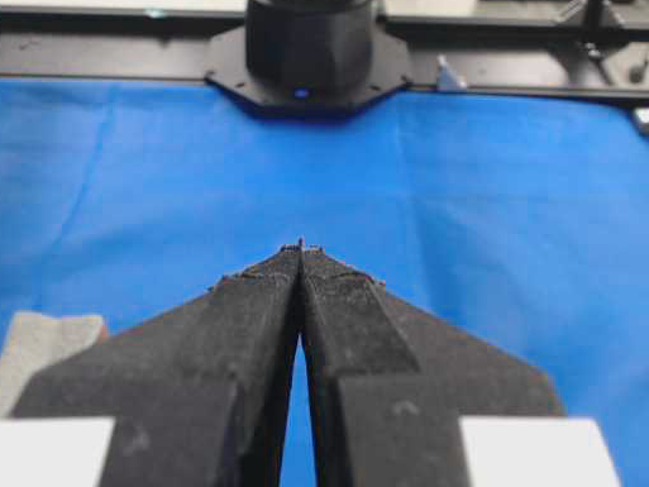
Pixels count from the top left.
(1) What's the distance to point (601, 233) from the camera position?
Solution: 24.1 inches.
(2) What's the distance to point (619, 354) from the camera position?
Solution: 19.9 inches.
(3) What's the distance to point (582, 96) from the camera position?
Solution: 30.6 inches.
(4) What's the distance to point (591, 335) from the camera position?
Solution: 20.4 inches.
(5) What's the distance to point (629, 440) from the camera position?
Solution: 17.7 inches.
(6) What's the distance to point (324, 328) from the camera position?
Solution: 4.5 inches.
